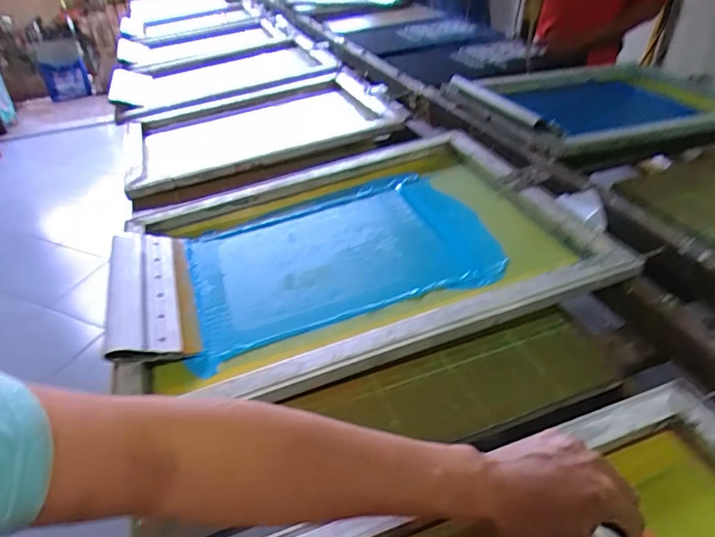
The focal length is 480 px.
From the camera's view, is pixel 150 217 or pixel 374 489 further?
pixel 150 217

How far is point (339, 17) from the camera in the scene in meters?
2.631

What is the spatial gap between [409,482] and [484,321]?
32.8 centimetres

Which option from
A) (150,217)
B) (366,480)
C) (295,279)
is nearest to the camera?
(366,480)

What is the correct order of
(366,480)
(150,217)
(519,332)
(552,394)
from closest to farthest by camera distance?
(366,480)
(552,394)
(519,332)
(150,217)

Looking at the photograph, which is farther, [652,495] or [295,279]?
[295,279]

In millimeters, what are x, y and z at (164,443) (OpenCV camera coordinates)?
(-118, 107, 291)

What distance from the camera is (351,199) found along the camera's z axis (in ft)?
3.136

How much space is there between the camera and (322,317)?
2.305 feet

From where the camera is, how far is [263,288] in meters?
0.783

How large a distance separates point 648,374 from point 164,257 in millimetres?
755

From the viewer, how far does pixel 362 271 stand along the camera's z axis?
2.522 ft

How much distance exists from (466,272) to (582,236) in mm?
183

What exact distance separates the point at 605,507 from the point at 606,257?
431 mm

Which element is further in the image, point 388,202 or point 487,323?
point 388,202

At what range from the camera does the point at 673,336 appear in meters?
0.645

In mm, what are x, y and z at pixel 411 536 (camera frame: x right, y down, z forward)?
(52, 262, 473)

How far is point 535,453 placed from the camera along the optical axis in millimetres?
393

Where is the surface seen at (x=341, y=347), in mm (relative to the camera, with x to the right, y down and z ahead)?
(-22, 101, 619)

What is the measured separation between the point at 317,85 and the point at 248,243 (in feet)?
2.764

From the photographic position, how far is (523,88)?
130.6 cm

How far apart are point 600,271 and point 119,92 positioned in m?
2.061

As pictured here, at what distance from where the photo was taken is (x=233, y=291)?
0.781 m
